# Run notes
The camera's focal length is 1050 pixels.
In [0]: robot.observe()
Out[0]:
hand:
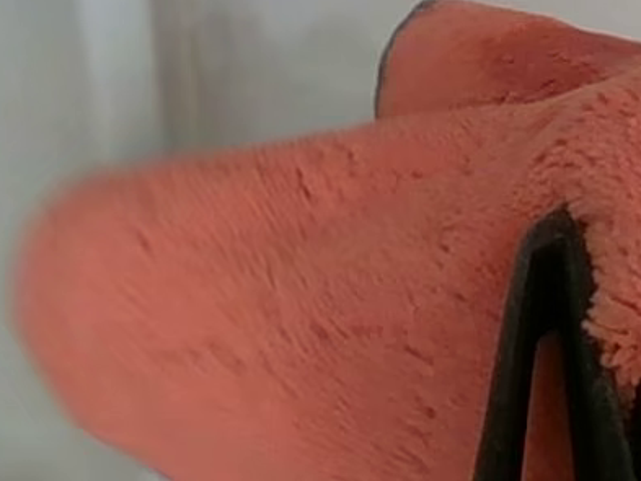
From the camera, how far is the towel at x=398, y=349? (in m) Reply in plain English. From where the picture was taken, the towel at x=398, y=349 is about 0.126 meters away.
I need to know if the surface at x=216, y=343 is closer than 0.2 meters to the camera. yes
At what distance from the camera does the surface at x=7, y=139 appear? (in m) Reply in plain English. Measured from the camera, the surface at x=7, y=139 is 0.312 meters away.
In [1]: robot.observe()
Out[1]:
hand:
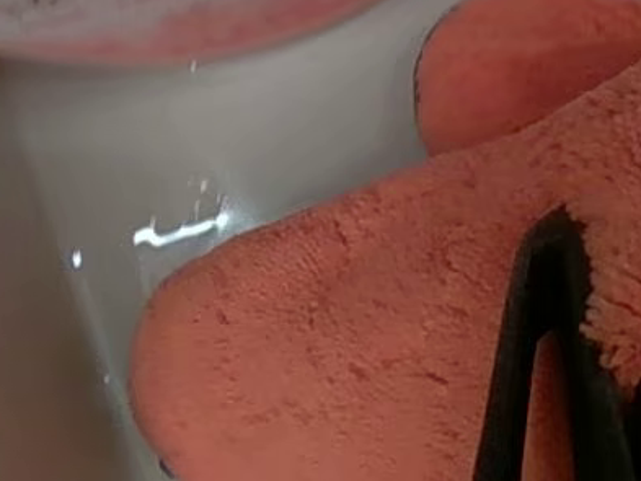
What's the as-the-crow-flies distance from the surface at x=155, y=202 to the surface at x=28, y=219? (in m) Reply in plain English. The distance separating the surface at x=155, y=202 and the surface at x=28, y=219 is roughly 0.027 meters.
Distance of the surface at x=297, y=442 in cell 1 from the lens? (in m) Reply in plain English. The estimated depth of the surface at x=297, y=442 in cell 1 from the camera is 0.156 meters.
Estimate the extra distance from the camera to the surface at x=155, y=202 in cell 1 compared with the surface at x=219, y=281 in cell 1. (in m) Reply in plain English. The depth gap between the surface at x=219, y=281 in cell 1 and the farther surface at x=155, y=202 in cell 1 is 0.085 meters.
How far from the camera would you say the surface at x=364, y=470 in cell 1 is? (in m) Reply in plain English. The surface at x=364, y=470 in cell 1 is at a depth of 0.147 meters.
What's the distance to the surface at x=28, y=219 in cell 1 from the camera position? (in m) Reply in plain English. Relative to the camera, the surface at x=28, y=219 in cell 1 sits at a depth of 0.248 meters.
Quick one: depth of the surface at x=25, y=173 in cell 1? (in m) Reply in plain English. The surface at x=25, y=173 in cell 1 appears at a camera distance of 0.249 meters.
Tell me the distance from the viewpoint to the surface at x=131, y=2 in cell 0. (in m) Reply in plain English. The surface at x=131, y=2 in cell 0 is at a depth of 0.230 meters.
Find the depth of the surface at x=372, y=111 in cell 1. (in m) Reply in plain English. The camera is separated from the surface at x=372, y=111 in cell 1 by 0.233 meters.
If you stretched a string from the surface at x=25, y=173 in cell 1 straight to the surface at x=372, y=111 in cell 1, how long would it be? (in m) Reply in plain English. The Euclidean distance from the surface at x=25, y=173 in cell 1 to the surface at x=372, y=111 in cell 1 measures 0.078 meters.
